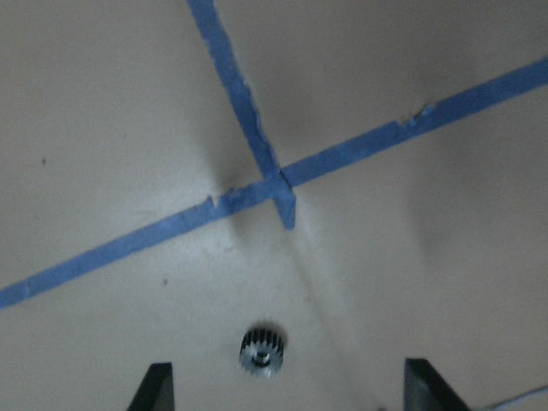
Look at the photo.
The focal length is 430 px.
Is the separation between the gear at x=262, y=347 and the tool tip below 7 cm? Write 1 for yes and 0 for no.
1
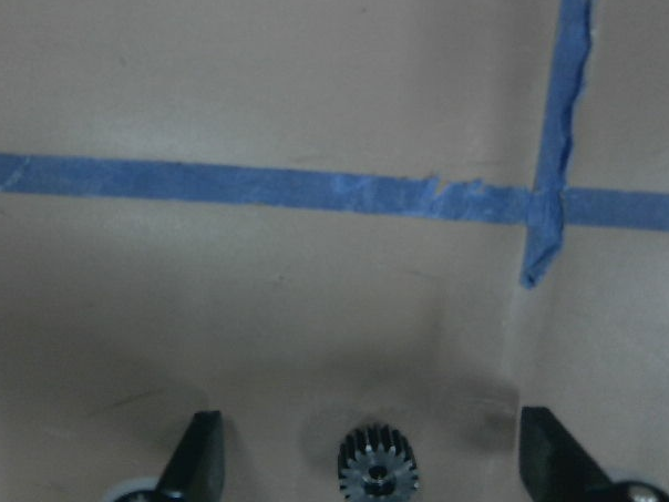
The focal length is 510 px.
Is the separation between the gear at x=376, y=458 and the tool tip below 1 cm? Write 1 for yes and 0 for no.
0
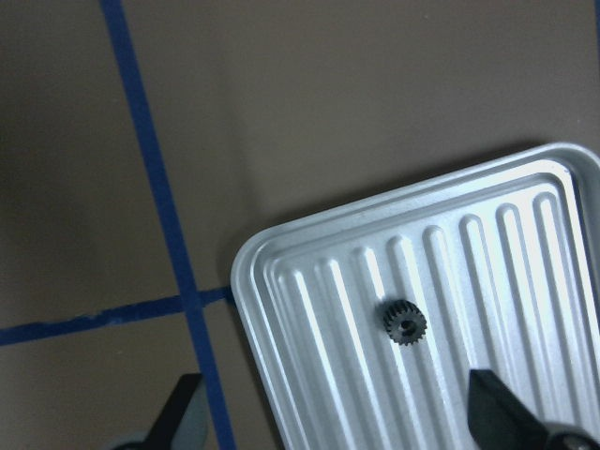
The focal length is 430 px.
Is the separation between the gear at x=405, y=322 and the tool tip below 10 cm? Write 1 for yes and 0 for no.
1
